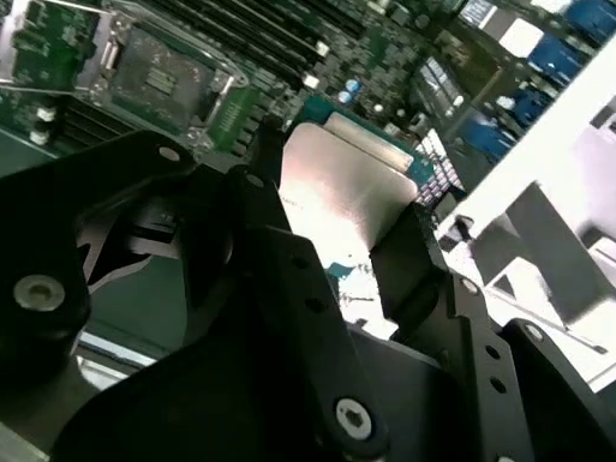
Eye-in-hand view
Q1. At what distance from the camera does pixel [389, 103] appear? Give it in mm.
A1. 326 millimetres

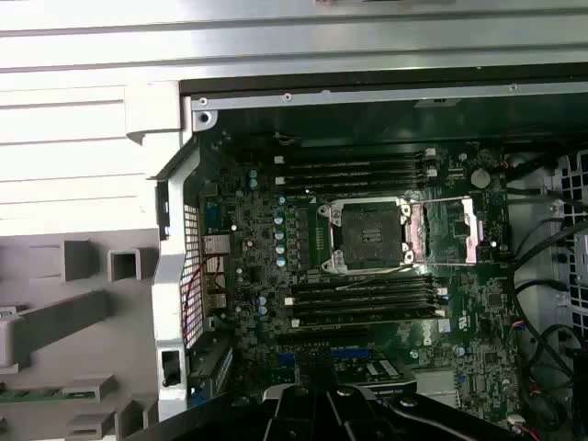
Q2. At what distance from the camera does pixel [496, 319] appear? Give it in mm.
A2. 366 millimetres

